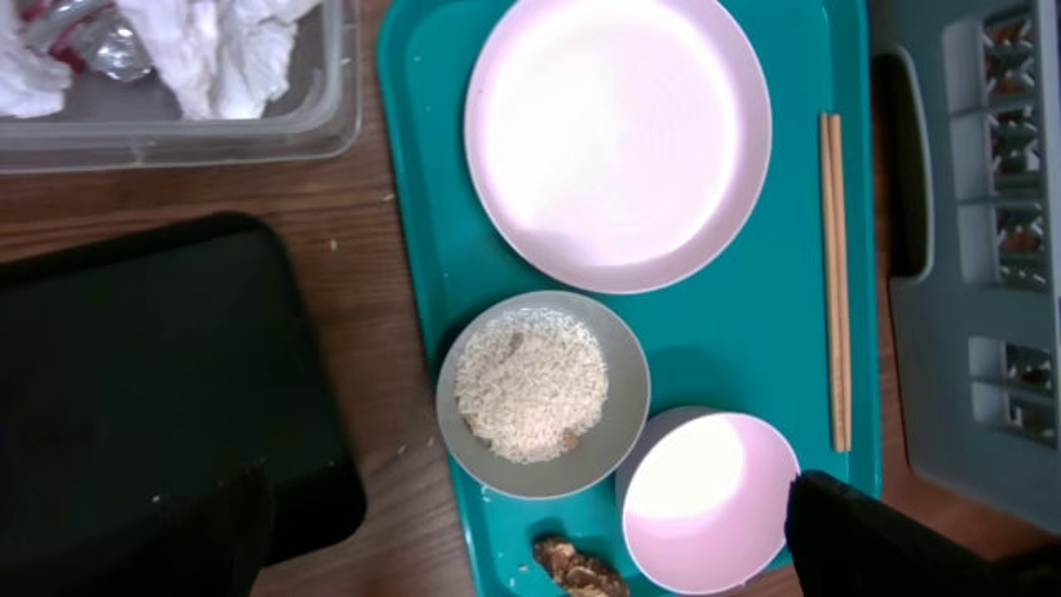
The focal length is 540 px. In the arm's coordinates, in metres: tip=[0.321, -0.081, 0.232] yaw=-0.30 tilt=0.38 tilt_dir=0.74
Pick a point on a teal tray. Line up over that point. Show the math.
Teal tray: at (731, 329)
Where the gripper would land: (451, 305)
Error right in the picture ≈ 0.188 m
Error up in the picture ≈ -0.020 m
Picture right, in the arm's axes = (cos(yaw), sin(yaw)) = (cos(-0.30), sin(-0.30)) = (0.955, -0.296)
Picture up, in the arm's axes = (-sin(yaw), cos(yaw)) = (0.296, 0.955)
Move = error right × picture right + error up × picture up = 0.188 × (0.955, -0.296) + (-0.020) × (0.296, 0.955) = (0.174, -0.075) m
New position = tip + move = (0.321, -0.081) + (0.174, -0.075) = (0.495, -0.156) m
Length of the move = √(0.174² + (-0.075)²) = 0.189 m
Lined up before the move (within 0.02 m)? 0.189 ≥ 0.02, so no
